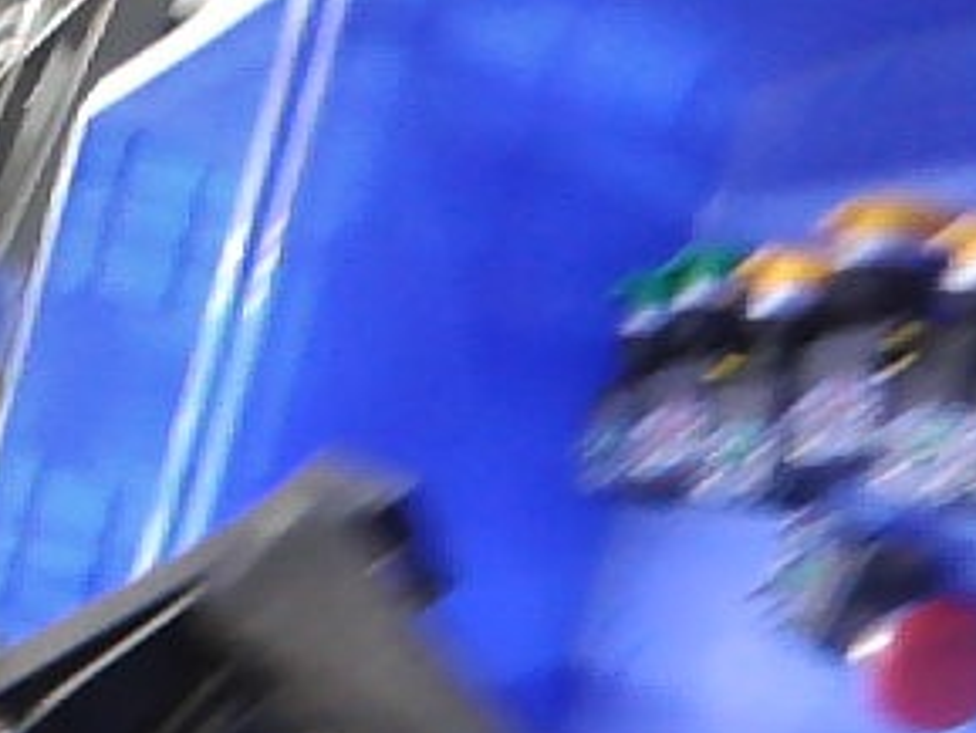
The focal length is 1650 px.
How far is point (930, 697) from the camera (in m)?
0.407
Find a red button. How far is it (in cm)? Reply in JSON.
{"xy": [937, 660], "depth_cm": 40.4}
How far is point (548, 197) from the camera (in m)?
0.562
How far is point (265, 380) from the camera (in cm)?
55.4
